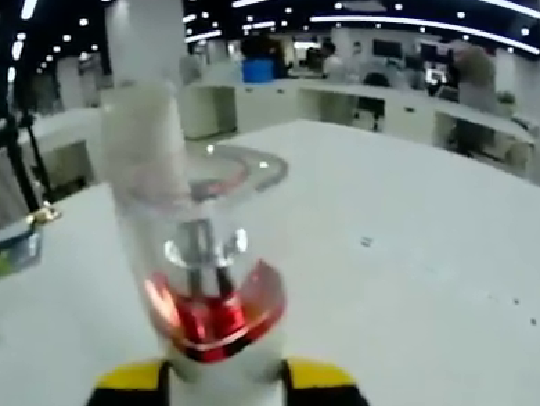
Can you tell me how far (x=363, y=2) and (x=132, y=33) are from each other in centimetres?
389.6

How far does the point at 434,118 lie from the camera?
1729 millimetres

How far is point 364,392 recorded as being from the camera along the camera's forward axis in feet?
0.522

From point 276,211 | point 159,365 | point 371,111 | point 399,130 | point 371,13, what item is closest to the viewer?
point 159,365

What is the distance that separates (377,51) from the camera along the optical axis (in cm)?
432.4

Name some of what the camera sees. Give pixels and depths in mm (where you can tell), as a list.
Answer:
- clear bottle [198, 276]
- white table [447, 304]: 227 mm

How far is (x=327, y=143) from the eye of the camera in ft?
2.284

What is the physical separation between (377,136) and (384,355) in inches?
27.80

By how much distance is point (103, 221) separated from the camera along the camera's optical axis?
1.226ft

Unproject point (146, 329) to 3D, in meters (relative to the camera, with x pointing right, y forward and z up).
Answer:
(-0.100, 0.207, -0.104)

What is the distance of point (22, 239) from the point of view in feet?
1.069

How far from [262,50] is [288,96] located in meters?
1.836

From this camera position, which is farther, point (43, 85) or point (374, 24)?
point (374, 24)

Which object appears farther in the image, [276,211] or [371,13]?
[371,13]

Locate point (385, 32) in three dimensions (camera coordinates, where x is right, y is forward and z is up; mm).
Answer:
(2127, 4184, 3006)

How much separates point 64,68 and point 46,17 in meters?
1.069

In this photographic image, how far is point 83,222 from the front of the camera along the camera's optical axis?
0.372 m

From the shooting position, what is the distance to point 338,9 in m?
4.353
